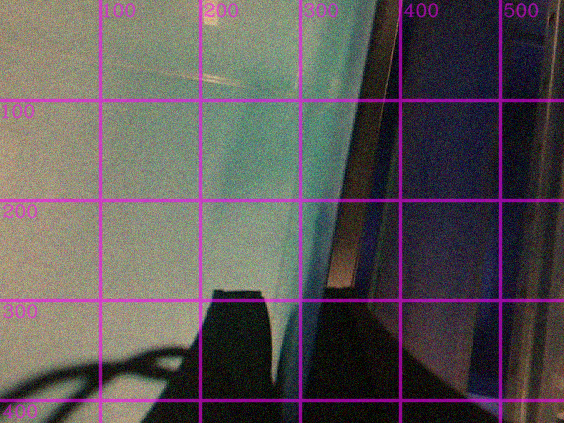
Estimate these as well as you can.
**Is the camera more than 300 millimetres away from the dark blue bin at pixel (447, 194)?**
No

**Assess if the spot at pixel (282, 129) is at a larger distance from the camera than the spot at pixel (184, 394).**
Yes

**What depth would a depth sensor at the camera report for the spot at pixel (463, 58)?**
Depth: 214 millimetres.

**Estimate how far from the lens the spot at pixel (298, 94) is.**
Roughly 217 millimetres.

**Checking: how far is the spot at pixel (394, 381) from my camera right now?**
Its depth is about 75 millimetres.

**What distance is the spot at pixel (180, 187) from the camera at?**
The depth is 210 millimetres.

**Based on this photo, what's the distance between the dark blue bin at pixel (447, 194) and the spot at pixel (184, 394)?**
Roughly 162 millimetres in a straight line.

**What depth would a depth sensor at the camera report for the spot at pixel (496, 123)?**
216 millimetres from the camera.

